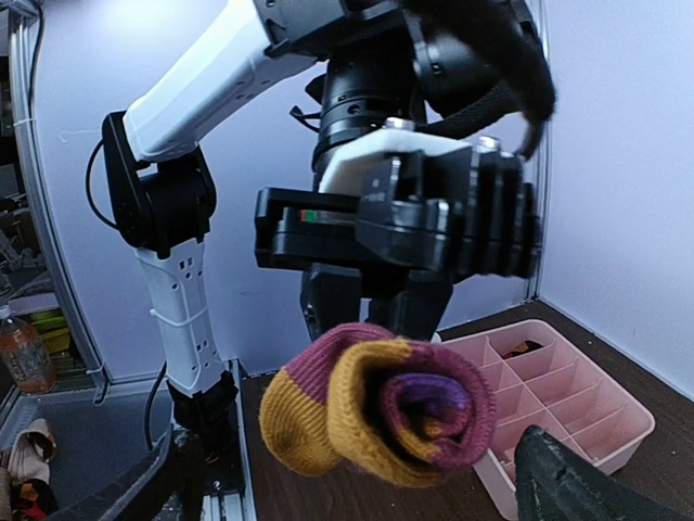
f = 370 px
Input: Quick one: lateral offset from the jaws to the knit sock at column 295, row 401?
Output: 0.8 inches left
Input: How far off is the knit sock at column 295, row 401 from whoever took this picture?
Output: 4.6 inches
